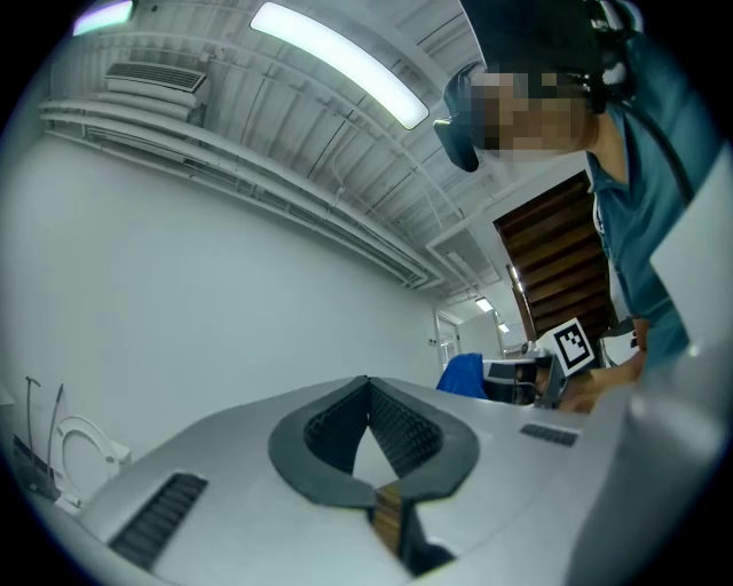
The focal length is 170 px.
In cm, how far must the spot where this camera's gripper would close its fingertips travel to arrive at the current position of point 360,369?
144.3

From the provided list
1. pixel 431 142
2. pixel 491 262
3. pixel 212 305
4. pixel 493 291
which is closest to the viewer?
pixel 212 305

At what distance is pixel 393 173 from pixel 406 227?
663 mm

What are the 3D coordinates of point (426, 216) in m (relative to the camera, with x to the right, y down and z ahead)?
(0.663, -0.856, 1.768)

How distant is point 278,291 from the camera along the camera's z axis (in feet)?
3.92

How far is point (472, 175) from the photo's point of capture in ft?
4.28

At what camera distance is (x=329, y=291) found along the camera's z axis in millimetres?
1497

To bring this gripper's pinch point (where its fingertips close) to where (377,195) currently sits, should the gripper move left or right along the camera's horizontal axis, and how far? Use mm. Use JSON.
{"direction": "right", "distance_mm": 97}

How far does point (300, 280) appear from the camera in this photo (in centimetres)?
134.4

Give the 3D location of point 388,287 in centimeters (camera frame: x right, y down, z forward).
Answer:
(26.7, -7.1, 207.9)

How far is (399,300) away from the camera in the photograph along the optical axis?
2.12 metres

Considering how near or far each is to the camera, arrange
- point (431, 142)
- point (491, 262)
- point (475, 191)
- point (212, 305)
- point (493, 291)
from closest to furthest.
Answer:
point (212, 305) < point (431, 142) < point (475, 191) < point (491, 262) < point (493, 291)

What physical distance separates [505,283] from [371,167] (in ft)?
8.95

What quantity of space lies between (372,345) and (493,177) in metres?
2.04

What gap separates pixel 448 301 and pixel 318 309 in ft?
8.11

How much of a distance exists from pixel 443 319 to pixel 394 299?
1329 millimetres

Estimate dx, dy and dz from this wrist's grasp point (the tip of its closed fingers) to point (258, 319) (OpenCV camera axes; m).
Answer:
(-0.730, 0.121, 0.922)

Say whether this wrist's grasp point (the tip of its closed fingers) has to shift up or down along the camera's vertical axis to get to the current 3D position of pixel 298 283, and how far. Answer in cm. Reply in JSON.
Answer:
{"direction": "up", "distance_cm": 13.7}

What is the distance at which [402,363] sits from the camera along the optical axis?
70.27 inches

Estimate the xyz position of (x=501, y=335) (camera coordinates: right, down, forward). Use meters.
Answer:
(2.146, 0.677, 2.316)

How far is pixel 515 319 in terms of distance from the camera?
148.96 inches

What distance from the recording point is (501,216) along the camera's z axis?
148.2 cm

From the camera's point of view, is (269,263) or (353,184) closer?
(269,263)

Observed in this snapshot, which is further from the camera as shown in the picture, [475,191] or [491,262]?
[491,262]

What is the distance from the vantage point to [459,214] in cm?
149.4

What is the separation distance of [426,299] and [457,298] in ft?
2.48
